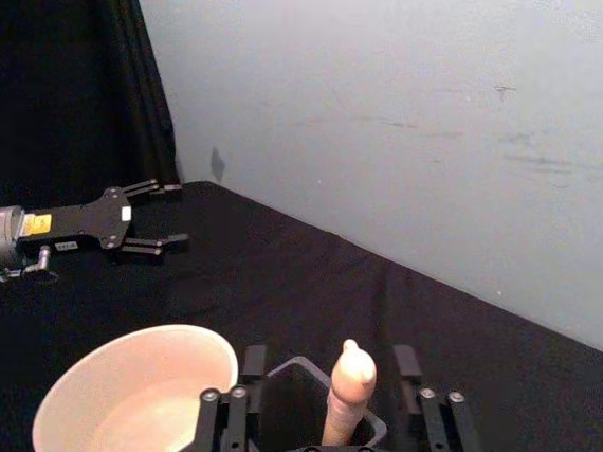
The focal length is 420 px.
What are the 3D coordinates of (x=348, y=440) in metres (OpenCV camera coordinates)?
(0.021, 0.094, 0.179)

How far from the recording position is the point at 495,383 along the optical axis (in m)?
0.342

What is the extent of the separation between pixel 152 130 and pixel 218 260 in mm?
530

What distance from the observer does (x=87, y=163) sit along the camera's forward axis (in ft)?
3.110

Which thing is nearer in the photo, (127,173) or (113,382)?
(113,382)

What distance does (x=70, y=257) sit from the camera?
65.5 cm

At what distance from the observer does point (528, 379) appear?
0.340 meters

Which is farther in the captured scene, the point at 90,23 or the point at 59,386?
the point at 90,23

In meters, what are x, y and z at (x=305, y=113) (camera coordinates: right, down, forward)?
(0.006, -0.159, 0.593)

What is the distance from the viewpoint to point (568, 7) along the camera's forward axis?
303 mm

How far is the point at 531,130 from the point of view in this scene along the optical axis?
13.90 inches

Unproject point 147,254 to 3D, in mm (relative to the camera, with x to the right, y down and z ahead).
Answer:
(-141, 26, 384)

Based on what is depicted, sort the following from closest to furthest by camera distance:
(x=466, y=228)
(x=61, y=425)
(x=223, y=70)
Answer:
1. (x=61, y=425)
2. (x=466, y=228)
3. (x=223, y=70)

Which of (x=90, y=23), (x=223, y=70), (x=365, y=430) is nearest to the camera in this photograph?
(x=365, y=430)

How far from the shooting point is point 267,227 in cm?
67.4

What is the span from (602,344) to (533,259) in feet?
0.302

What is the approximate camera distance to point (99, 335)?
1.536ft

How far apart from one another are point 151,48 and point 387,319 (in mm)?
826

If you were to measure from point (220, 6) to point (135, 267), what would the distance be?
430 mm

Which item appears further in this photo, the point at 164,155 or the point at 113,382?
the point at 164,155

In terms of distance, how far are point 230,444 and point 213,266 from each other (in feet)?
1.561

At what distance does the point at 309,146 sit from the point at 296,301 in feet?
0.792

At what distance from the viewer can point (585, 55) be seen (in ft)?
0.997
